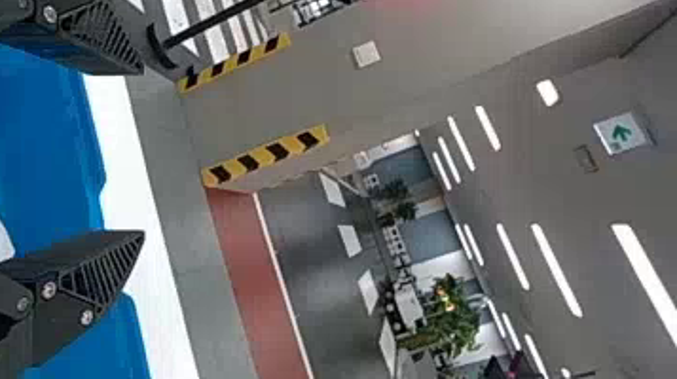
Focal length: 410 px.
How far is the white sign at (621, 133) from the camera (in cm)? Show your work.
Actual size ≈ 23.5 cm
Edges: (616, 116), (627, 150)
Size in the image = √((627 − 616)² + (150 − 116)²) = 36 px
Depth = focal length × actual size ÷ size in the image = 410 × 23.5 ÷ 36 = 267.6 cm
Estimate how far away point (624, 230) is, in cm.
342.6
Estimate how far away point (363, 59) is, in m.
2.32
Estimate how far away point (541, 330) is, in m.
7.97
